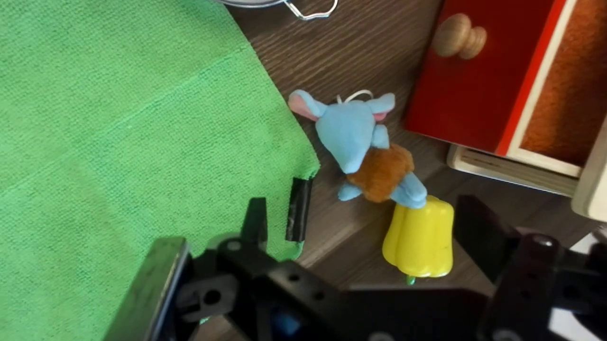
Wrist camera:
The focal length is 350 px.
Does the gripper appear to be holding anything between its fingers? No, nothing is clearly held
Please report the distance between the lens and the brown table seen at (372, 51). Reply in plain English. The brown table seen at (372, 51) appears at a camera distance of 0.236 metres.
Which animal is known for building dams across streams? The beaver
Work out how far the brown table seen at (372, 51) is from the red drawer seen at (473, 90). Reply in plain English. The distance separating the brown table seen at (372, 51) and the red drawer seen at (473, 90) is roughly 0.075 metres.
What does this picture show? A wrist camera looks down on a dark wooden surface with a green cloth, a small blue and brown plush animal, a yellow toy pepper and a red-fronted drawer with a wooden knob.
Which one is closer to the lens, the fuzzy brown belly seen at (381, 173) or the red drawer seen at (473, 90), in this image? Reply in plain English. Of the fuzzy brown belly seen at (381, 173) and the red drawer seen at (473, 90), the camera is closer to the red drawer.
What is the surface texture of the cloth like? It has a fine, slightly fuzzy woven texture with faint crease lines.
